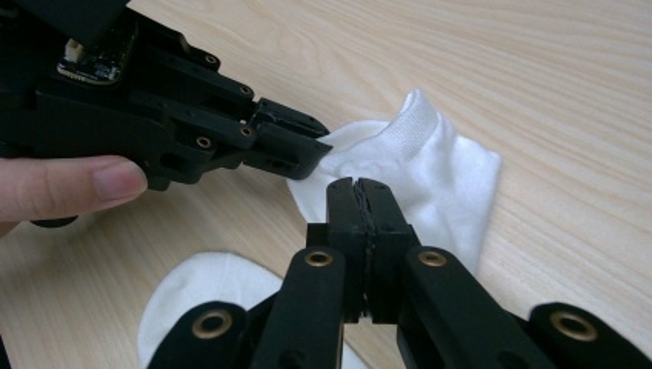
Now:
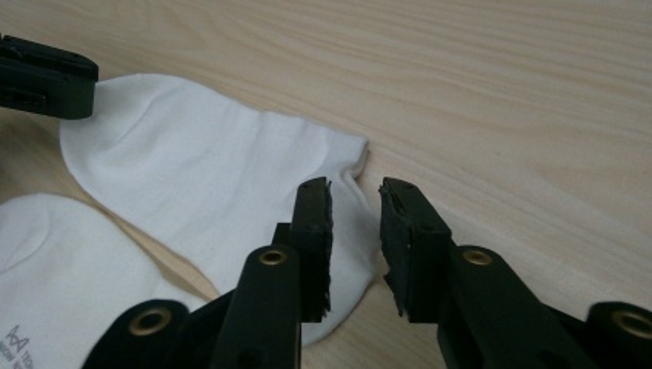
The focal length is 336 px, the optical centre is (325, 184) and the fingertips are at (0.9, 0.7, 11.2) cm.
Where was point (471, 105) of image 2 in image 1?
out of view
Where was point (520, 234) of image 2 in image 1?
out of view
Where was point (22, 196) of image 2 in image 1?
[208, 252]
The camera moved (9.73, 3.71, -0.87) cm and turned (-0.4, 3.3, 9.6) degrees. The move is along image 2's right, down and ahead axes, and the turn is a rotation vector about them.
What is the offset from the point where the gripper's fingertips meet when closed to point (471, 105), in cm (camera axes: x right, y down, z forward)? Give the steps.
Same point in image 1: out of view, so can't triangulate
Depth by eye ≈ 15.3 cm
Right of the camera = (x - centre x) × depth / focal length = (471 - 325) × 15.3 / 336 = 6.6 cm
Down from the camera = (y - centre y) × depth / focal length = (105 - 184) × 15.3 / 336 = -3.6 cm
Offset = (right, down, depth) - fingertips = (6.6, -3.6, 15.3) - (0.9, 0.7, 11.2) = (5.7, -4.3, 4.1) cm
If I closed now, would that point be between the fingertips? no
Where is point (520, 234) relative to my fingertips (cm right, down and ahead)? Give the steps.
Same point in image 1: out of view, so can't triangulate
Depth by eye ≈ 12.3 cm
Right of the camera = (x - centre x) × depth / focal length = (520 - 325) × 12.3 / 336 = 7.1 cm
Down from the camera = (y - centre y) × depth / focal length = (234 - 184) × 12.3 / 336 = 1.8 cm
Offset = (right, down, depth) - fingertips = (7.1, 1.8, 12.3) - (0.9, 0.7, 11.2) = (6.2, 1.1, 1.1) cm
If I closed now, would that point be between the fingertips? no
